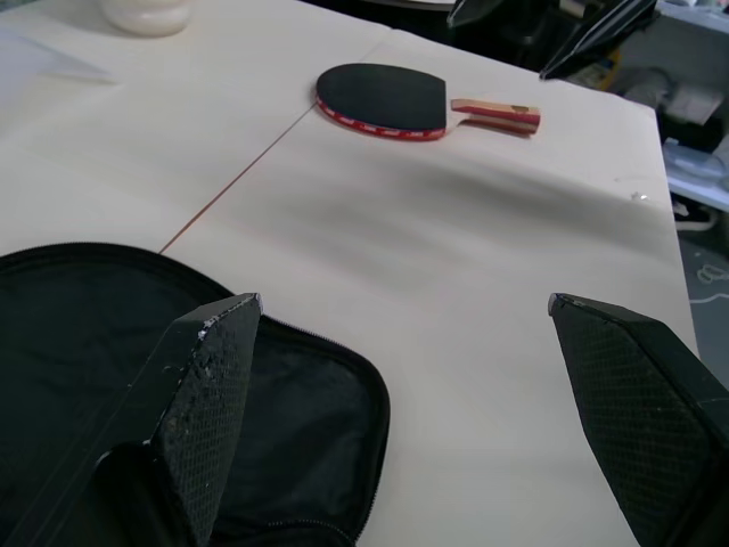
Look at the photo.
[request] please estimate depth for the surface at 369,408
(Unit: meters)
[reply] 0.247 meters
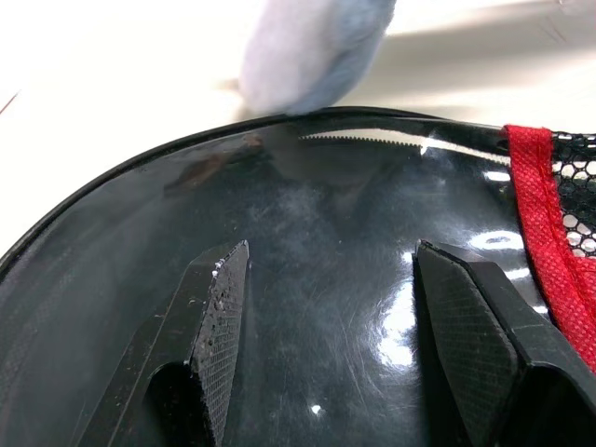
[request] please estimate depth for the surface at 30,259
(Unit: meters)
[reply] 0.116 meters
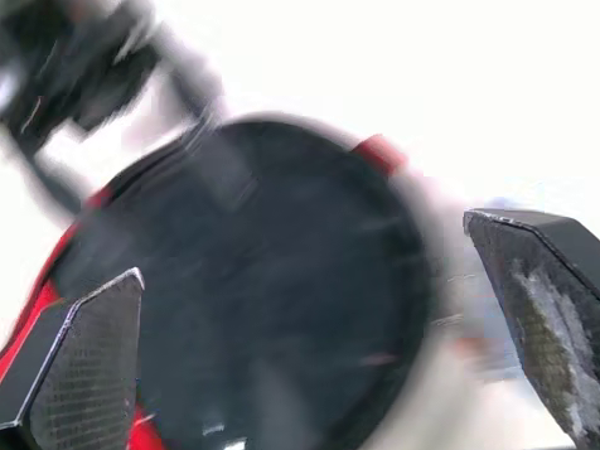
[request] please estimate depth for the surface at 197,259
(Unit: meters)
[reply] 0.231 meters
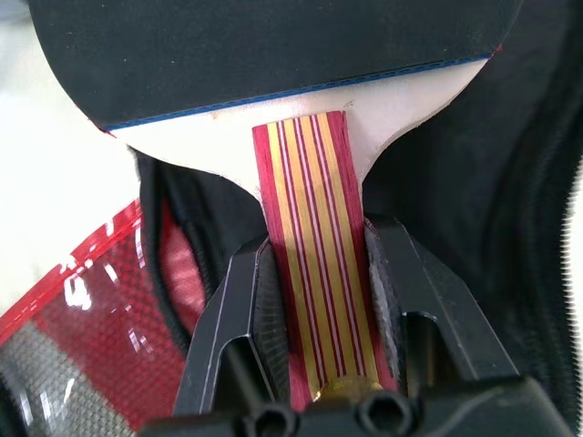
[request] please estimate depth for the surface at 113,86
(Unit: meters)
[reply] 0.099 meters
